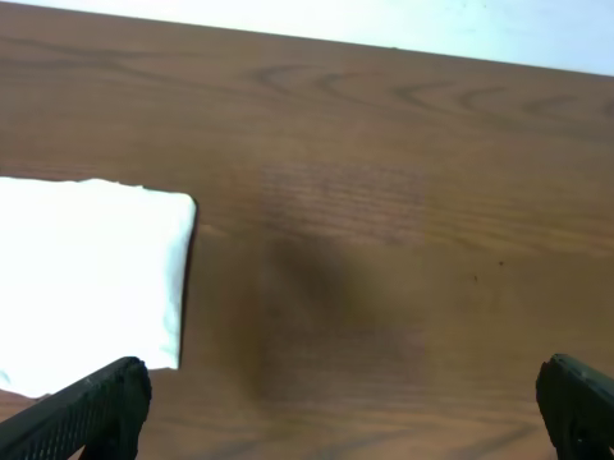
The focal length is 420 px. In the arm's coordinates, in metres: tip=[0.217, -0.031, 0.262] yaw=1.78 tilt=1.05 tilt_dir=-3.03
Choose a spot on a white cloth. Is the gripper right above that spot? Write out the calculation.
White cloth: pixel (59, 272)
Going straight down, the gripper lands: below the picture
Error right in the picture ≈ -0.196 m
Error up in the picture ≈ 0.130 m
Picture right, in the arm's axes = (cos(yaw), sin(yaw)) = (cos(1.78), sin(1.78)) = (-0.208, 0.978)
Picture up, in the arm's axes = (-sin(yaw), cos(yaw)) = (-0.978, -0.208)
Move = error right · picture right + error up · picture up = -0.196 · (-0.208, 0.978) + 0.130 · (-0.978, -0.208) = (-0.086, -0.219) m
Target = tip + move = (0.217, -0.031) + (-0.086, -0.219) = (0.131, -0.250) m
Distance to move = √((-0.086)² + (-0.219)²) = 0.235 m
Lined up (within 0.02 m)? 0.235 ≥ 0.02, so no
